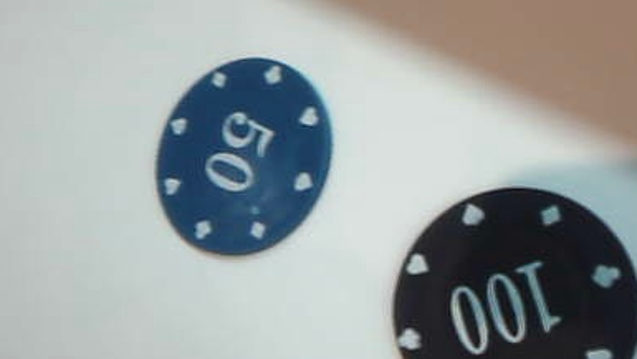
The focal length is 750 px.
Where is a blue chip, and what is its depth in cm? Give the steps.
Position in the image: (245, 149)
Opposite edges: (224, 254), (264, 58)
Size in the image = sqrt((264 - 224)^2 + (254 - 58)^2) = 200 px
True size: about 3.9 cm
Depth = focal length * true size / size in the image = 750 * 3.9 / 200 = 14.6 cm
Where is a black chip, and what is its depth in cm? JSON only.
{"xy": [517, 298], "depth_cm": 11.9}
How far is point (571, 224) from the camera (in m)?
0.12
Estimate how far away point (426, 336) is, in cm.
12.5
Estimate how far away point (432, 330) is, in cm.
12.4
